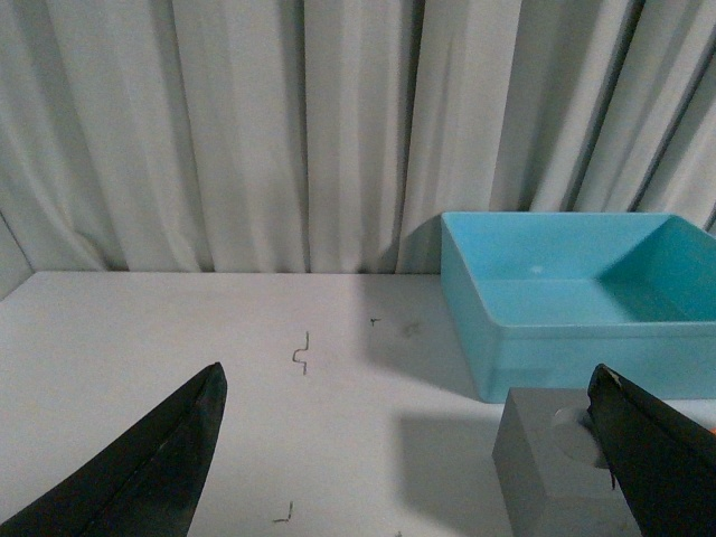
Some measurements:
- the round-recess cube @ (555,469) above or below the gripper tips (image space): below
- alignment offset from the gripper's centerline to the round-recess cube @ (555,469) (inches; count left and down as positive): -5, 7
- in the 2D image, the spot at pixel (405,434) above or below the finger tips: below
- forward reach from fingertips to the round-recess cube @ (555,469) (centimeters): 10
